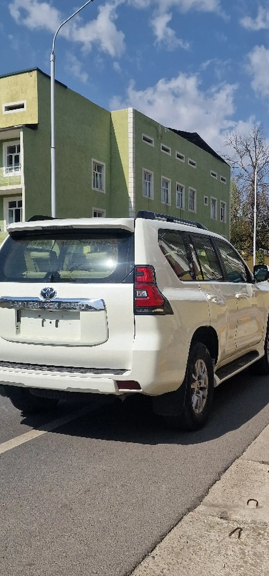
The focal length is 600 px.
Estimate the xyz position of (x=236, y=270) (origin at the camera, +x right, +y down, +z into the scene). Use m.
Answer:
(1.12, -0.19, 6.62)

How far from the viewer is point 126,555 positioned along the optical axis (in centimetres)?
290

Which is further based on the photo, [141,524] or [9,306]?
[9,306]

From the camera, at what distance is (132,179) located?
113 feet

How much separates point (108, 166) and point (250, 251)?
23.2m

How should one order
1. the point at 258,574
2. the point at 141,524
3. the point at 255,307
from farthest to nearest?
the point at 255,307, the point at 141,524, the point at 258,574

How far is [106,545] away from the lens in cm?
301

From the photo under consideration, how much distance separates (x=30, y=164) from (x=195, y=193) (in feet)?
64.1

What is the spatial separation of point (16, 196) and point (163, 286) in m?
26.0

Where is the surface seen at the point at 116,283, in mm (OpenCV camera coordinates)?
(-136, -32, 4405)

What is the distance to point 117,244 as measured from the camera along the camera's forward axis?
14.9 ft

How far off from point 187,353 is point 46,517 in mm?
1803

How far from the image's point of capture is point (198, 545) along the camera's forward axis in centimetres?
301

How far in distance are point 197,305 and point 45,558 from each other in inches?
99.9

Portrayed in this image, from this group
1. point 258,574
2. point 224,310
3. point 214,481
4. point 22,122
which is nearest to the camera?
point 258,574

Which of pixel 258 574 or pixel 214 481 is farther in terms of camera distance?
pixel 214 481

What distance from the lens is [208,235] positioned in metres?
6.04

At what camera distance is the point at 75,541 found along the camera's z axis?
3055 millimetres

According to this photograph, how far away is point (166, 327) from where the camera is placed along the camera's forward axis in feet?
14.4

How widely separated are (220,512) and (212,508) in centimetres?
7

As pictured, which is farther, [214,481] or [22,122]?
[22,122]

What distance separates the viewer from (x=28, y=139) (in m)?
27.5

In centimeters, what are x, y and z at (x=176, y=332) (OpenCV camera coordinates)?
(32, 34, 453)
